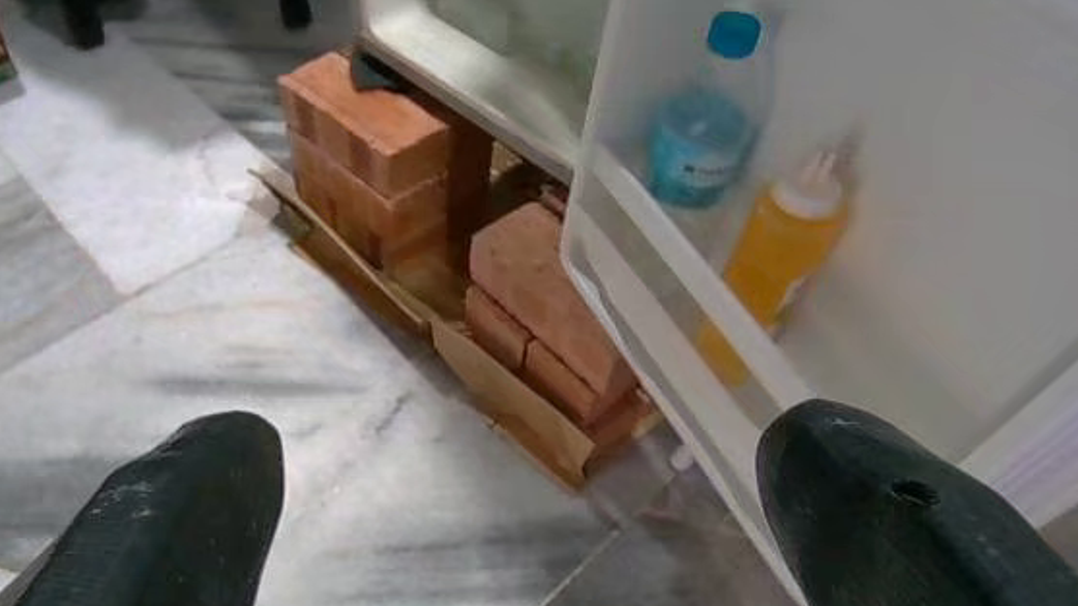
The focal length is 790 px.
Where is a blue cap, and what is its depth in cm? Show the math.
Location: (736, 28)
Endpoints: (711, 29), (758, 40)
Apparent span = sqrt((758 - 711)^2 + (40 - 29)^2) = 48 px
Real span: about 2.8 cm
Depth = focal length * real span / apparent span = 790 * 2.8 / 48 = 46.1 cm
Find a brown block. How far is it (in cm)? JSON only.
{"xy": [496, 328], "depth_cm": 82.7}
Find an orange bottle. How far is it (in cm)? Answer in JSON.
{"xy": [796, 221], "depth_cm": 45.4}
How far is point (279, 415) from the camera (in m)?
0.88
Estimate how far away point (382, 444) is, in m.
0.87
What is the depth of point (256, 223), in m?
1.04
